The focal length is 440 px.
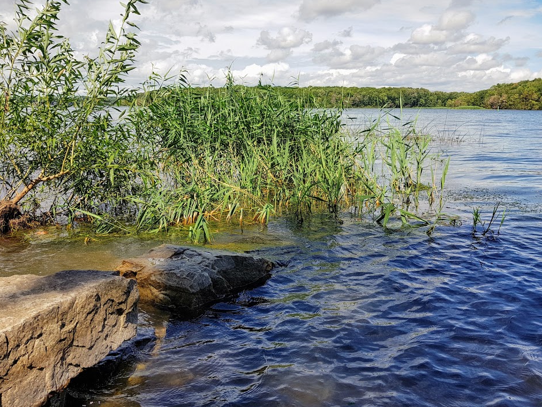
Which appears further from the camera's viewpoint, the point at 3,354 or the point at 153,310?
the point at 153,310

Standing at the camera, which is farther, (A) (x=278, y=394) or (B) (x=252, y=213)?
(B) (x=252, y=213)

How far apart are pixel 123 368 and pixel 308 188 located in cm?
534

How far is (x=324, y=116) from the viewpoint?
9.48 metres

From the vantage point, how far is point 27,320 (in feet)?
9.67

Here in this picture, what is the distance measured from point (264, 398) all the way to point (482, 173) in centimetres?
1415

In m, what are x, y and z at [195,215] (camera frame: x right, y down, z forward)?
(-1.52, 0.24, 8.84)

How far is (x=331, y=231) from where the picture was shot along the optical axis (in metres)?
8.38

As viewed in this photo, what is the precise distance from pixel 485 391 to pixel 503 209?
7.60m

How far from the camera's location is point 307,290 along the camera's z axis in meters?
5.77

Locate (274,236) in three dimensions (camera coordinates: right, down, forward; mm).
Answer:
(68, 605, 7987)

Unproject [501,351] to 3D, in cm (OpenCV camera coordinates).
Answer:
(226, 145, 432)

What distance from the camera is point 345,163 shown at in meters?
9.47

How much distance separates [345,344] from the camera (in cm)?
447

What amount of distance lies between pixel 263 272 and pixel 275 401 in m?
2.68

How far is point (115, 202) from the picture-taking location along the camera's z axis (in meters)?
8.16

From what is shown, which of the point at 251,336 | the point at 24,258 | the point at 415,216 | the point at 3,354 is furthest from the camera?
the point at 415,216

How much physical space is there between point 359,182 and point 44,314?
7.96m

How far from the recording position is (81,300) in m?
3.36

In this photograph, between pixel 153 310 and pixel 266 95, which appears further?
pixel 266 95

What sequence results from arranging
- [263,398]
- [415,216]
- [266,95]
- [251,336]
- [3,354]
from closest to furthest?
[3,354], [263,398], [251,336], [415,216], [266,95]

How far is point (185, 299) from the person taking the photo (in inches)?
205

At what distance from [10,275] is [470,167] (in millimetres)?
15732
